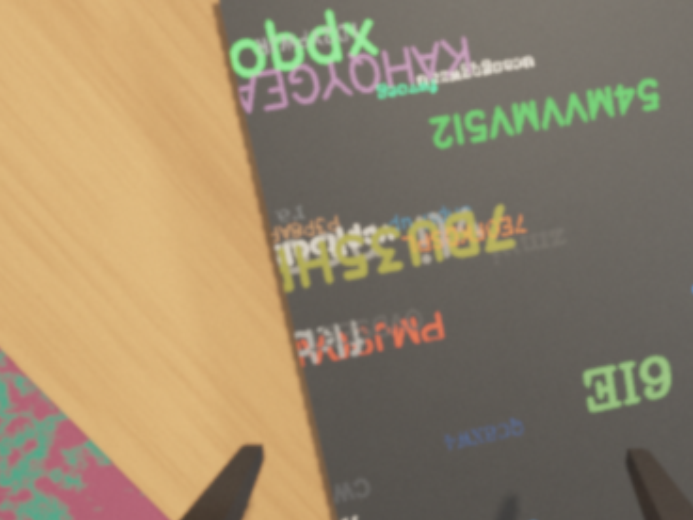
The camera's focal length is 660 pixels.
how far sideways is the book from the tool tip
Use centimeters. 1.6 centimeters right, approximately.
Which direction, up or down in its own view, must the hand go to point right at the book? Direction: up.
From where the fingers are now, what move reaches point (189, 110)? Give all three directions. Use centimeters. The fingertips need to go 7.8 centimeters left, 5.9 centimeters up and 8.9 centimeters forward.
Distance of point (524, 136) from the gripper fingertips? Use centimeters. About 10.2 centimeters straight-line.
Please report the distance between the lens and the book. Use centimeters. 20.0 centimeters, roughly.
